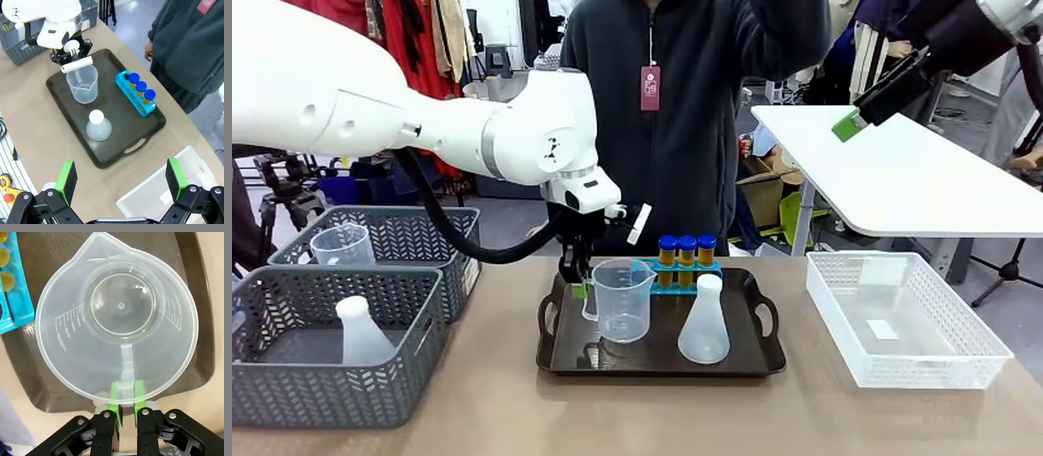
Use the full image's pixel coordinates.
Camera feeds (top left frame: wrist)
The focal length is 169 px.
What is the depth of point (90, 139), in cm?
55.5
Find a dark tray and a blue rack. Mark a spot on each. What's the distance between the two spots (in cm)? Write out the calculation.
Dark tray: at (108, 153), depth ≈ 54.4 cm
Blue rack: at (128, 88), depth ≈ 56.8 cm
Gap across the image ≈ 22.4 cm
Depth gap = 56.8 − 54.4 = 2.4 cm
Total distance = √(gap across the image² + depth gap²) = √(22.4² + 2.4²) = 22.5 cm
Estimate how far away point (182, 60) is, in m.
0.560
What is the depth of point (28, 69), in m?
0.632
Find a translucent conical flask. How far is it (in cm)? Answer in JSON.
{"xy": [99, 125], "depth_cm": 46.2}
